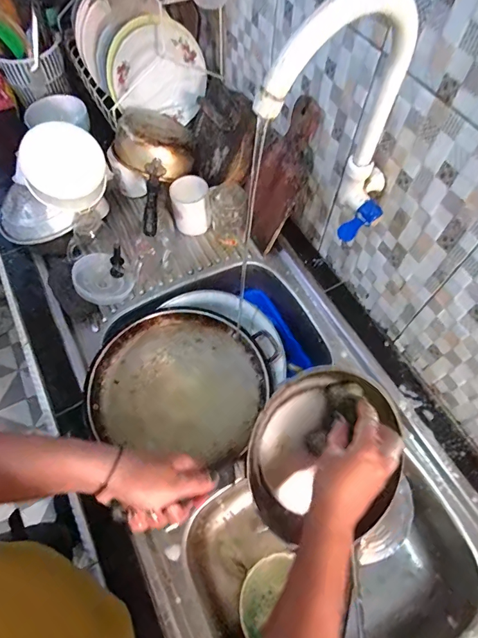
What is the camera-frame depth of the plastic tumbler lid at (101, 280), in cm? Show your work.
Edge pixels: (71, 279), (134, 279)
Real size across the view: about 12.5 cm
Size in the image = 134 - 71 = 63 px
Focal length: about 380 px
Depth = focal length * real size / size in the image = 380 * 12.5 / 63 = 75.4 cm
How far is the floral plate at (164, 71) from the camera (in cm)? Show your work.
Edge pixels: (162, 16), (162, 113)
Real size across the view: about 21.7 cm
Size in the image = 113 - 16 = 97 px
Depth = focal length * real size / size in the image = 380 * 21.7 / 97 = 85.0 cm
